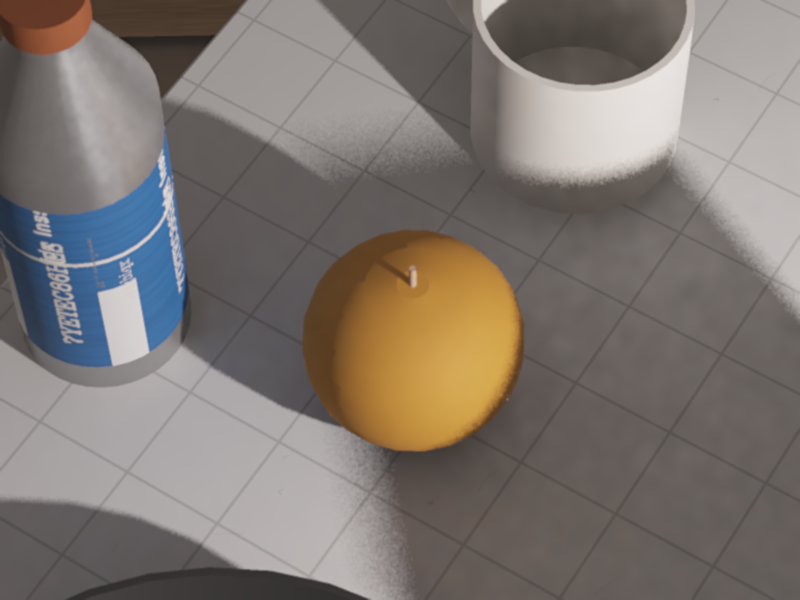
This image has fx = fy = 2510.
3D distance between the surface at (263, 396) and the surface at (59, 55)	0.19 m
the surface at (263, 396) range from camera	0.94 m
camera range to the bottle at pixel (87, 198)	0.85 m
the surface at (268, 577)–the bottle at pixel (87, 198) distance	0.14 m
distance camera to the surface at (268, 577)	0.85 m
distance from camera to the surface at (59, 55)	0.81 m
